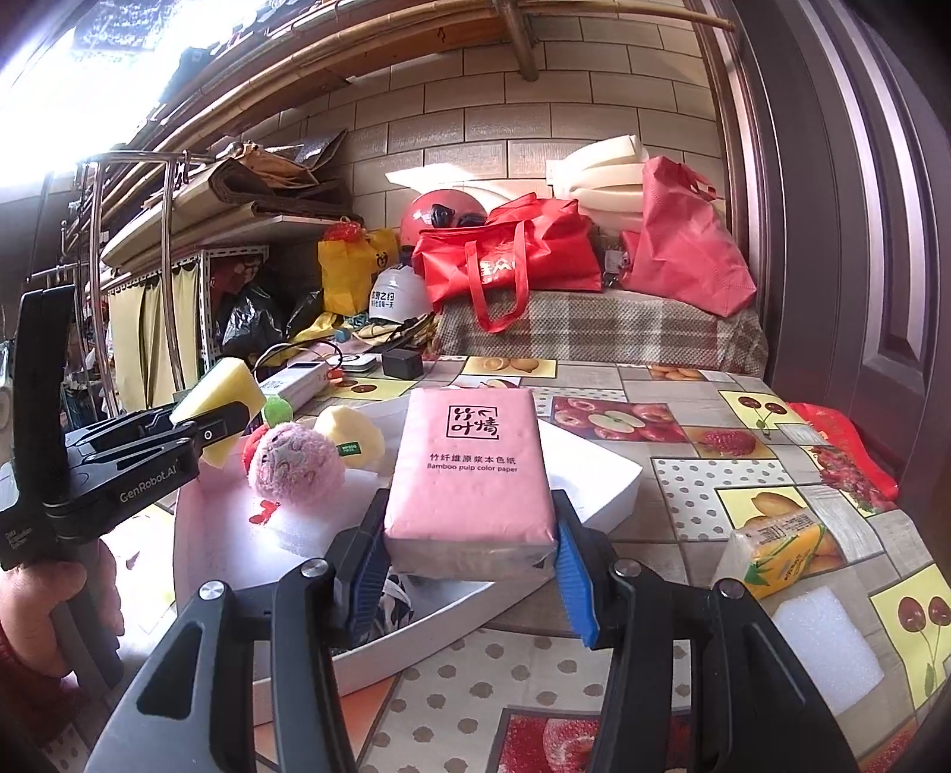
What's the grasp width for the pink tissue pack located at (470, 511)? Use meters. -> 0.047
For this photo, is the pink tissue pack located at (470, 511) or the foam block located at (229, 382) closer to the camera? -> pink tissue pack
